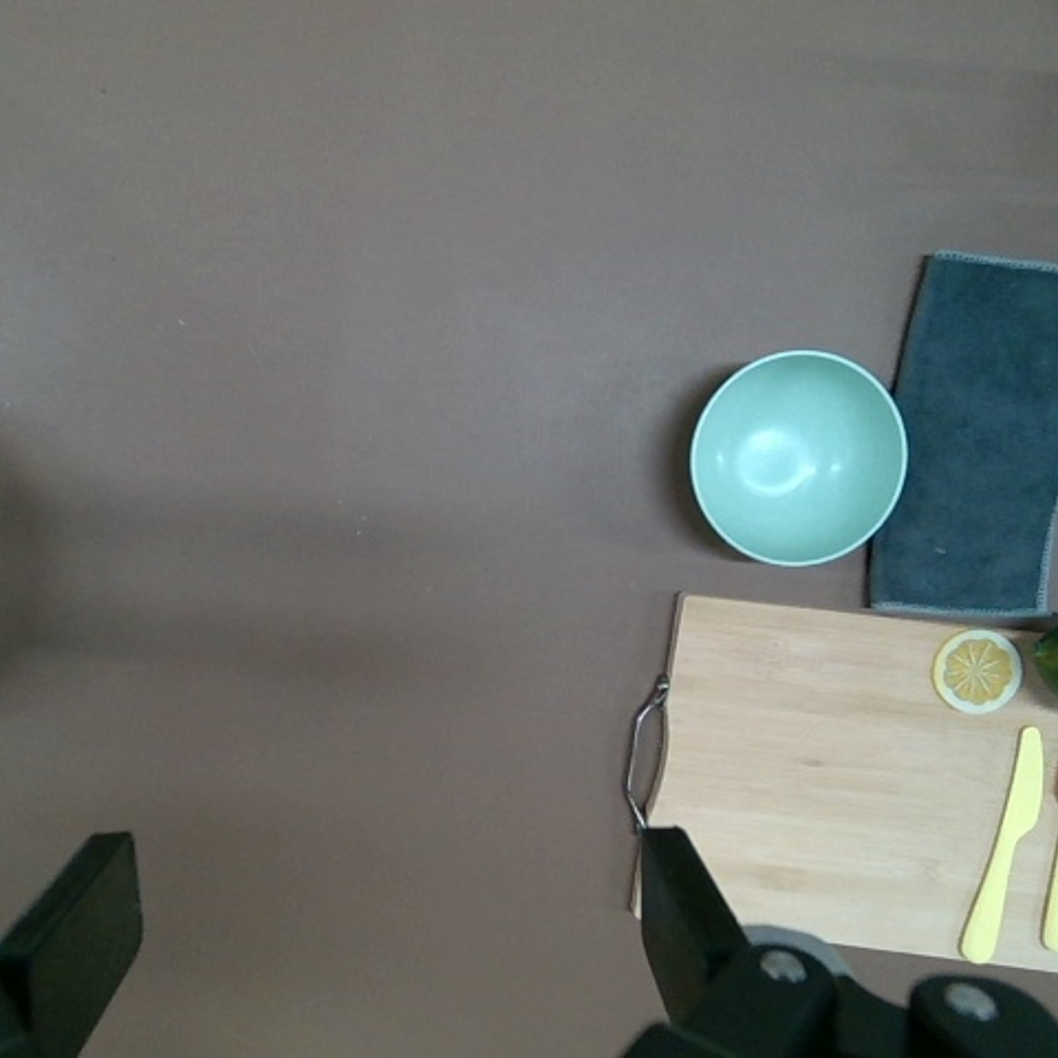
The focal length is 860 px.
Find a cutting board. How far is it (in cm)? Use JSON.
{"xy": [836, 799], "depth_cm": 58.7}
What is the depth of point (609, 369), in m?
0.575
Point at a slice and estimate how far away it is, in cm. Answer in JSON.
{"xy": [979, 662], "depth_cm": 57.3}
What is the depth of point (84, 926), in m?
0.126
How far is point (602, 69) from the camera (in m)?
0.554
